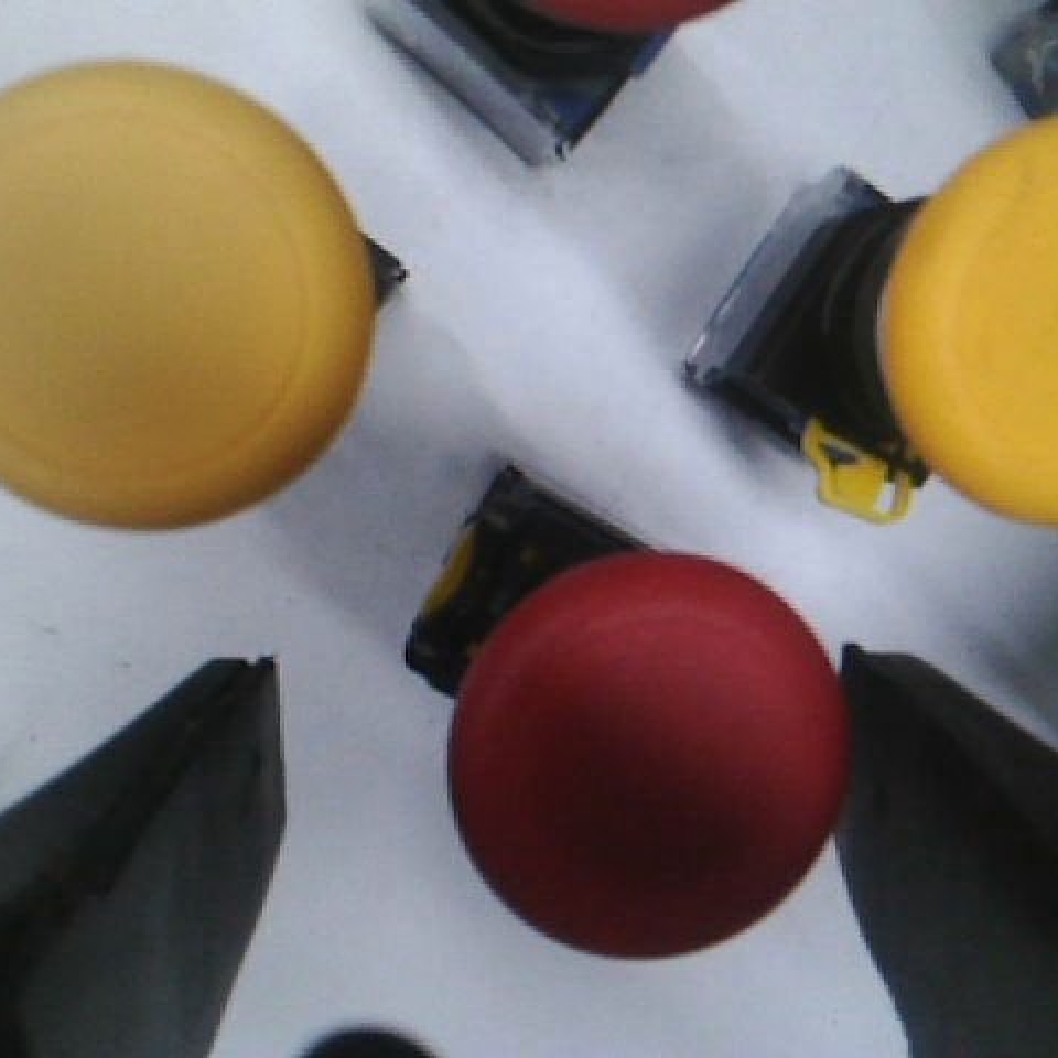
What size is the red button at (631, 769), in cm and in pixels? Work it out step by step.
True size ≈ 3.8 cm
Endpoints: (504, 898), (790, 611)
Apparent size = √((790 - 504)² + (898 - 611)²) = 405 px
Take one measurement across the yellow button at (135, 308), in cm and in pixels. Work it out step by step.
True size ≈ 3.8 cm
Endpoints: (135, 65), (135, 525)
Apparent size = 525 - 65 = 460 px
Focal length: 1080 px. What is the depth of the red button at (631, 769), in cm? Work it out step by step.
Distance = focal length · true size / apparent size = 1080 · 3.8 / 405 = 10.1 cm
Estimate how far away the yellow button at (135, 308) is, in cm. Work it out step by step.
Distance = focal length · true size / apparent size = 1080 · 3.8 / 460 = 8.9 cm
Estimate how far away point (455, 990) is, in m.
0.180
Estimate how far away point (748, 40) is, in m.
0.168
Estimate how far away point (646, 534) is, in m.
0.176
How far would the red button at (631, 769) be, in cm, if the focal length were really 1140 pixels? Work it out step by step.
Distance = focal length · true size / apparent size = 1140 · 3.8 / 405 = 10.7 cm
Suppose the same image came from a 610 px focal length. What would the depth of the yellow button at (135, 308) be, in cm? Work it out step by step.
Distance = focal length · true size / apparent size = 610 · 3.8 / 460 = 5.0 cm
